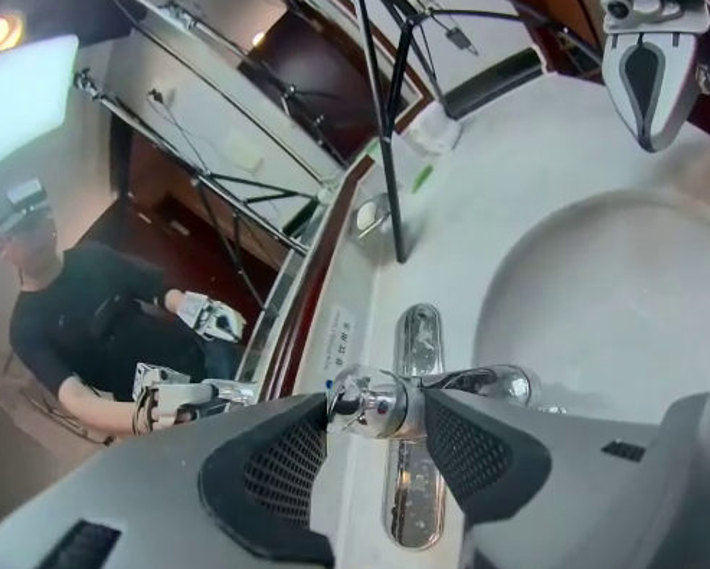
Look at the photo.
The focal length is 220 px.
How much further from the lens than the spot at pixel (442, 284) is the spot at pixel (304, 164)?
roughly 44.8 centimetres

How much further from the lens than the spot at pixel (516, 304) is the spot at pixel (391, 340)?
roughly 9.0 centimetres

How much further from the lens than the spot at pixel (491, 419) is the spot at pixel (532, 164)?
roughly 19.3 centimetres

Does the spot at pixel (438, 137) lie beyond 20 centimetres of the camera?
yes

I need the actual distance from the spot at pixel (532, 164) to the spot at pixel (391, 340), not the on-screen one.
roughly 36.2 centimetres

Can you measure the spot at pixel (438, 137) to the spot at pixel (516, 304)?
roughly 49.1 centimetres

